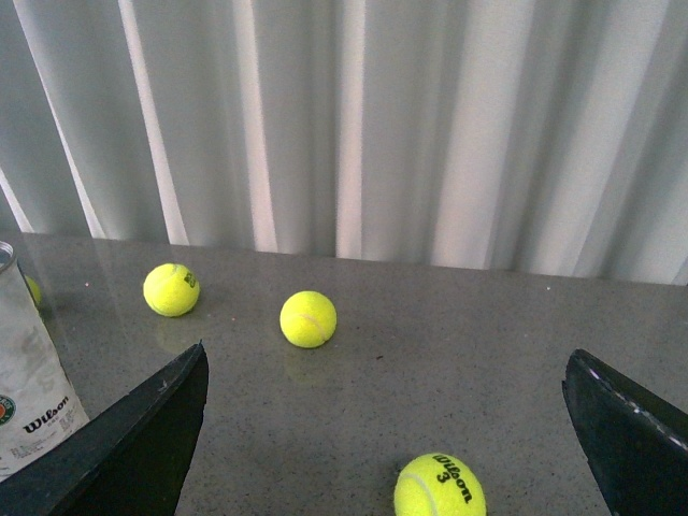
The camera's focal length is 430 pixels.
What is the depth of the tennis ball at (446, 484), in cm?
32.0
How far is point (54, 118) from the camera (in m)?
0.65
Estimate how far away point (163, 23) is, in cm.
55.2
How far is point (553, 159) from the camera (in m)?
0.63
